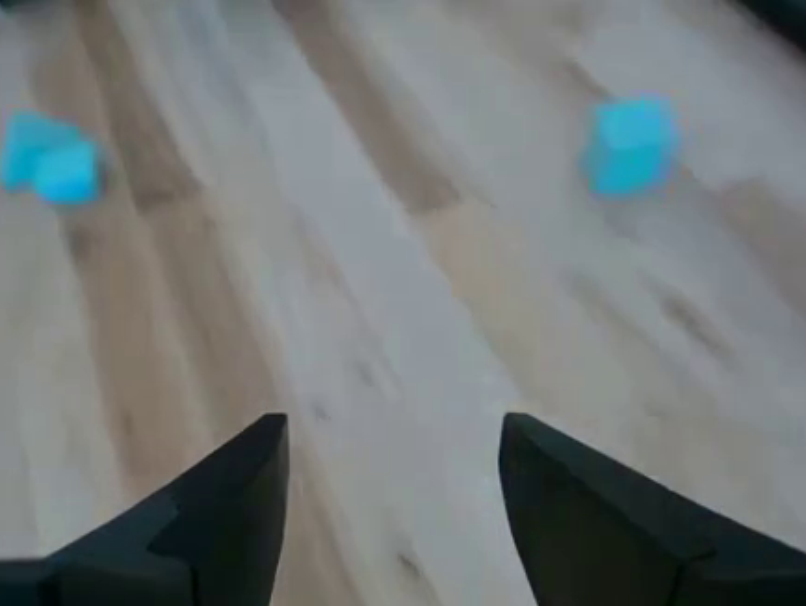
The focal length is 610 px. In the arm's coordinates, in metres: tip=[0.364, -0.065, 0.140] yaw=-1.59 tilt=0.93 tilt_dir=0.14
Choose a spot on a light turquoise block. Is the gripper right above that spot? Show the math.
Light turquoise block: pixel (65, 183)
Going straight down, the gripper lands at: (445, 583)
Offset right in the image ≈ -0.196 m
Offset up in the image ≈ 0.215 m
Image right, in the arm's axes = (cos(yaw), sin(yaw)) = (cos(-1.59), sin(-1.59)) = (-0.019, -1.000)
Image up, in the arm's axes = (-sin(yaw), cos(yaw)) = (1.000, -0.019)
Move = offset right · image right + offset up · image up = -0.196 · (-0.019, -1.000) + 0.215 · (1.000, -0.019) = (0.219, 0.192) m
New position = tip + move = (0.364, -0.065) + (0.219, 0.192) = (0.583, 0.127) m
Distance to move = √(0.219² + 0.192²) = 0.291 m
Lined up (within 0.02 m)? 0.291 ≥ 0.02, so no
